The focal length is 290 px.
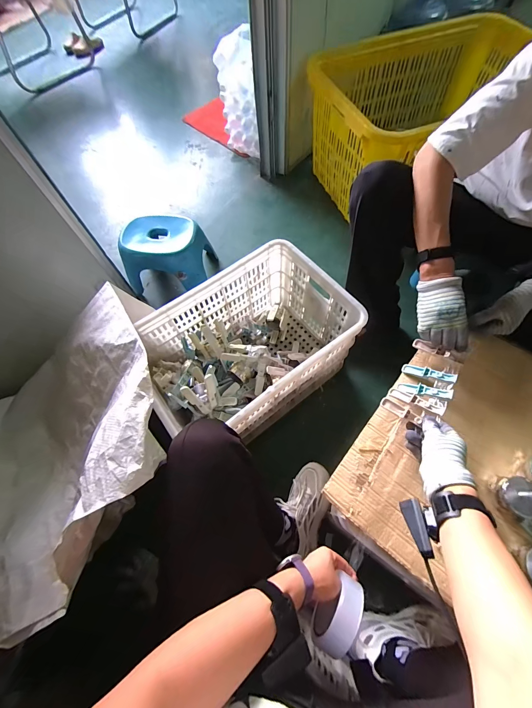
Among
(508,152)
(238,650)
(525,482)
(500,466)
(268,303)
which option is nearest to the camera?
(238,650)

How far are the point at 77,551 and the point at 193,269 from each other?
0.833 m

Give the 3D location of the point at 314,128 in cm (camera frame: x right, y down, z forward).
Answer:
(20.4, -95.1, 122.9)

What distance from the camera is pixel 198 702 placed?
30.0cm

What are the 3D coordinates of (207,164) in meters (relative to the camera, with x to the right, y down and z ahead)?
(-0.289, -0.935, 1.440)

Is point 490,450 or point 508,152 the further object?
point 508,152

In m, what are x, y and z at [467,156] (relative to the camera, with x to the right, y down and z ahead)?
(0.379, -0.373, 0.549)

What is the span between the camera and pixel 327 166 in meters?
1.225

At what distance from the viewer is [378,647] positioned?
607 millimetres

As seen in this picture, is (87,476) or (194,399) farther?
(194,399)

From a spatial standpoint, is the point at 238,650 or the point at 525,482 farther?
the point at 525,482

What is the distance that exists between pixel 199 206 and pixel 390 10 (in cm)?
134.3

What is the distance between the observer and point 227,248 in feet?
3.868

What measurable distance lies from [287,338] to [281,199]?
2.400 feet

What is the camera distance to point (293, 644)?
390mm

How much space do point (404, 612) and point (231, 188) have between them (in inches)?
62.28

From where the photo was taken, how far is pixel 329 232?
1.261 metres

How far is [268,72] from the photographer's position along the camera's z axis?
41.79 inches

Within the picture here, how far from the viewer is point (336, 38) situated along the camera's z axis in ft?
3.705

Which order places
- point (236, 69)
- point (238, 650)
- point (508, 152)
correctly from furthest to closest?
point (236, 69) → point (508, 152) → point (238, 650)

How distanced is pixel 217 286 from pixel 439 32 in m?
1.479

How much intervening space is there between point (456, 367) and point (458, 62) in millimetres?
1569

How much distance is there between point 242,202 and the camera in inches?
50.75
